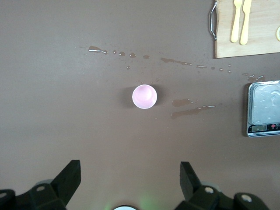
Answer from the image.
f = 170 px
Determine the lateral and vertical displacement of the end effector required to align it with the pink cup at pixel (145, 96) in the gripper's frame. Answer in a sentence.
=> You'd go 0.9in right and 2.3in up.
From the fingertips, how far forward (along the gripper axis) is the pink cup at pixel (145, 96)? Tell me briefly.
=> About 16.8in, forward only.
